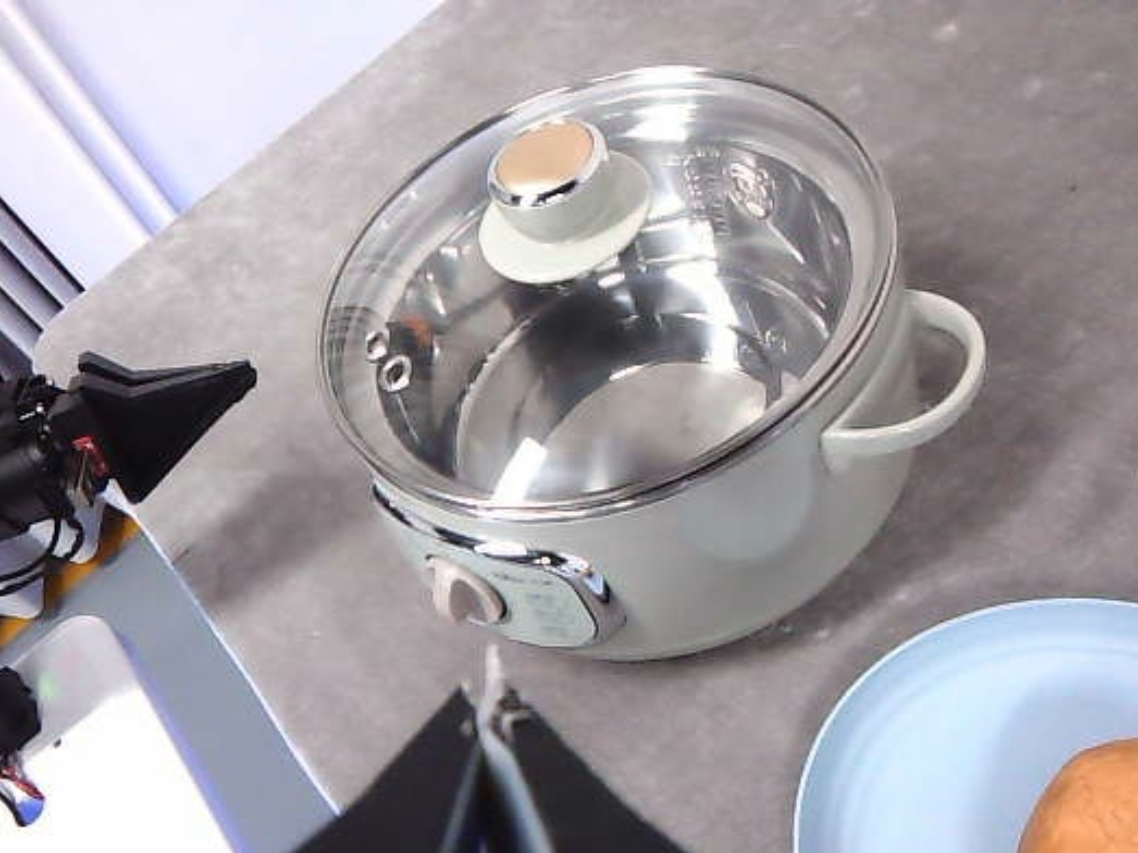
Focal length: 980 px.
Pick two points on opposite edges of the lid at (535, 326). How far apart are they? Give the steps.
Real size ≈ 23.3 cm
Opposite edges: (342, 428), (864, 155)
Apparent size = √((864 - 342)² + (428 - 155)²) = 589 px
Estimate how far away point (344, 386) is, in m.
0.422
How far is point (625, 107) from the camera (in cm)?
42.7
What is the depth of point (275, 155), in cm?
81.7
